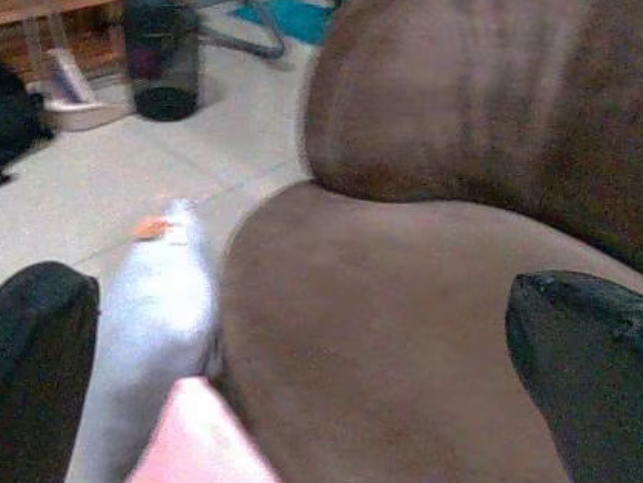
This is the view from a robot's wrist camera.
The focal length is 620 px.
**Question:** the surface at (362,365) or the surface at (562,97) nearer to camera
**Answer:** surface at (362,365)

**Question:** What's the spatial distance between the surface at (562,97) and the surface at (418,439)? Report lengths in inches. Leave out the unit.
**Answer:** 18.6

**Question:** nearer the camera? the surface at (418,439) or the surface at (531,253)
**Answer:** surface at (418,439)

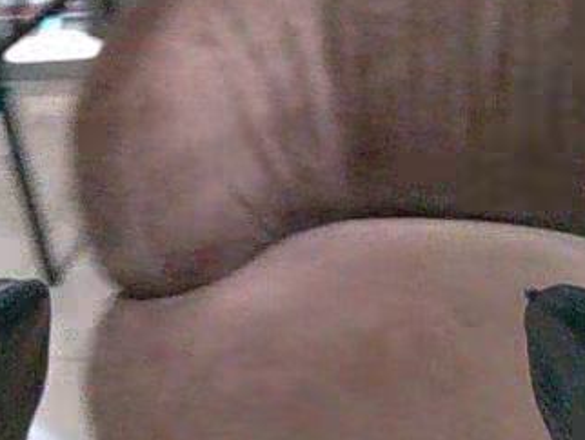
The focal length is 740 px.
**Question:** the surface at (267,422) or the surface at (246,250) nearer to camera
**Answer:** surface at (267,422)

**Question:** What's the spatial distance between the surface at (160,148) and the surface at (120,350)? Report lengths in inches. Leave out the unit.
**Answer:** 8.1

**Question:** nearer the camera? the surface at (126,346) or the surface at (9,339)
**Answer:** surface at (9,339)

